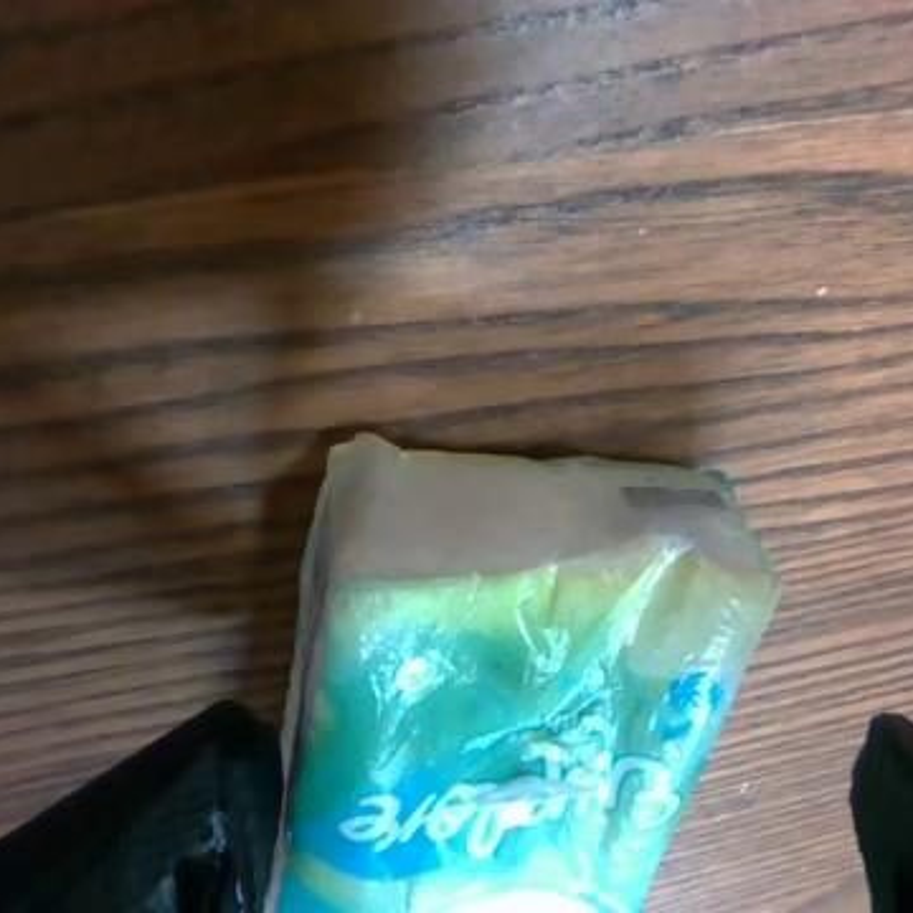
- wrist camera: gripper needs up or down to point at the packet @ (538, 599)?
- Up, as the camera sees it.
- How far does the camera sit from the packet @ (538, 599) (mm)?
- Roughly 84 mm.
